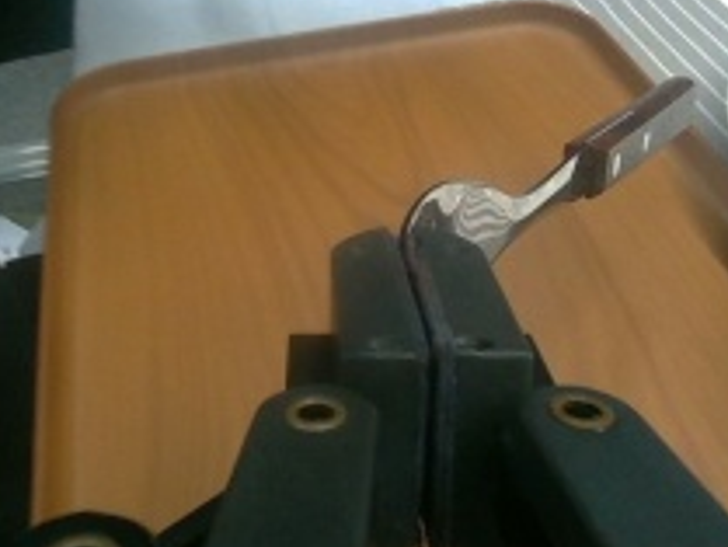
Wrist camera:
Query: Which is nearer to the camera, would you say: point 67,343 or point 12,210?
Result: Point 67,343 is closer to the camera.
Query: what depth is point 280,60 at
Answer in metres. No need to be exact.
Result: That's 0.37 m.
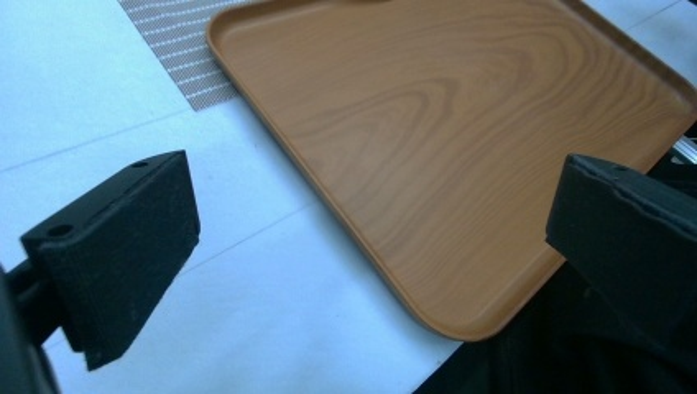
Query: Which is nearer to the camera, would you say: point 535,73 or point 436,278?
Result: Point 436,278 is closer to the camera.
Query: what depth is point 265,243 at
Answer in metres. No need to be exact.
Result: That's 0.18 m.
